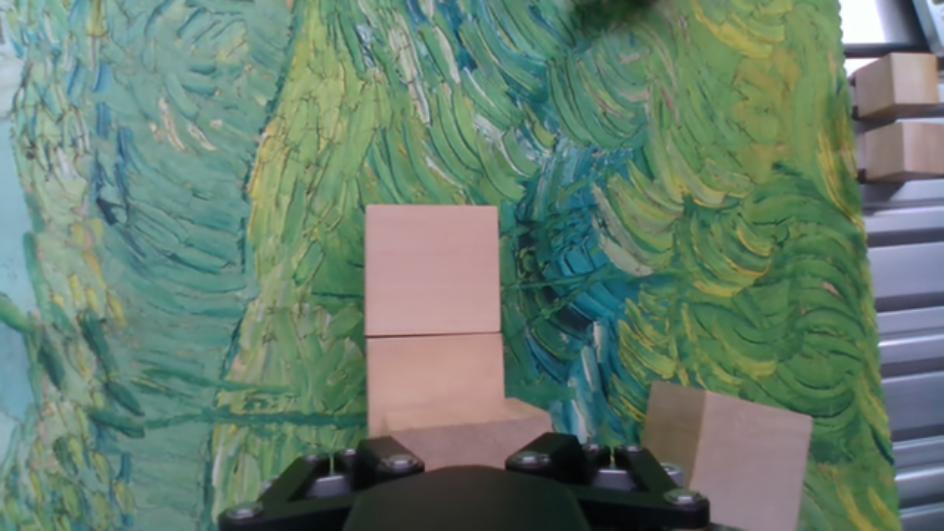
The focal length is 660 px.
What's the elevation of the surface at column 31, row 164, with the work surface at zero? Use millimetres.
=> Its height is 0 millimetres.
